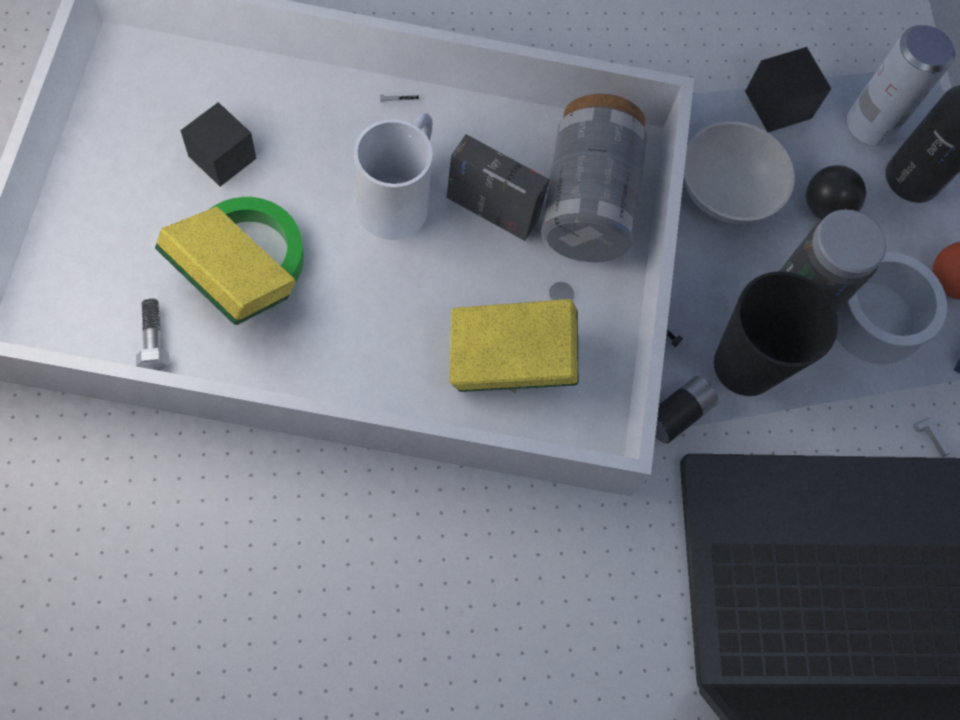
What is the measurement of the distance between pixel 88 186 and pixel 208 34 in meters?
0.199

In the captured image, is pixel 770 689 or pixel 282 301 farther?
pixel 282 301

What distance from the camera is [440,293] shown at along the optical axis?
1024 mm

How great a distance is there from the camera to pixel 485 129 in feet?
3.586

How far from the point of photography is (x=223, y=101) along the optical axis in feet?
3.540

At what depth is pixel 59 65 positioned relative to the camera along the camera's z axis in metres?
1.015

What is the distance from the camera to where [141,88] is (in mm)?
1076

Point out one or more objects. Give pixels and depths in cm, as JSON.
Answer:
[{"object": "box", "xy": [496, 187], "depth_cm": 99.4}, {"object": "mug", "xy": [393, 163], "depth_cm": 103.5}]

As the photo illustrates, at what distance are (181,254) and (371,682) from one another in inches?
15.53

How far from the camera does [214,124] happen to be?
101.6 centimetres

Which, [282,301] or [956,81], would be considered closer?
[282,301]

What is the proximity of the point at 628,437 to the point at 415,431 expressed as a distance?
0.664 feet

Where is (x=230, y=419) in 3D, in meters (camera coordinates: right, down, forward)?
(-0.218, 0.052, 0.954)

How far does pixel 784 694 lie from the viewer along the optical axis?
0.886 metres

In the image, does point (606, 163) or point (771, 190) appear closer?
point (606, 163)

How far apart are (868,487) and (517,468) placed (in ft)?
1.048

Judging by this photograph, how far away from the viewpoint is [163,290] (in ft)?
3.285

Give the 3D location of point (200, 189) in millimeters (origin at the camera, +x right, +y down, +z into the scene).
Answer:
(-267, -163, 1042)
